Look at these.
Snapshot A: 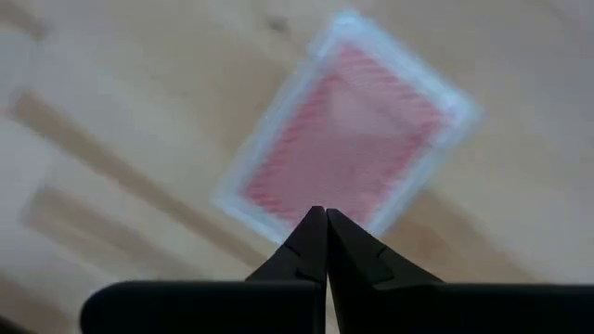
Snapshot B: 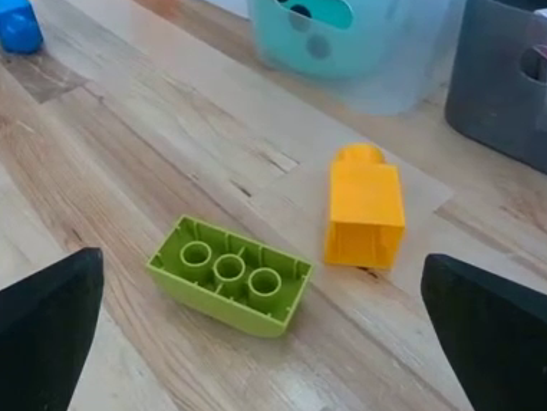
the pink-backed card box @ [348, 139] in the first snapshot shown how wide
That'd be about 10.4 cm.
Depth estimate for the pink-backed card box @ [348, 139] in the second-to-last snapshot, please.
Around 13.2 cm.
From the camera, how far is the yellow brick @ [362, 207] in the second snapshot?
I'd say 20.2 cm.
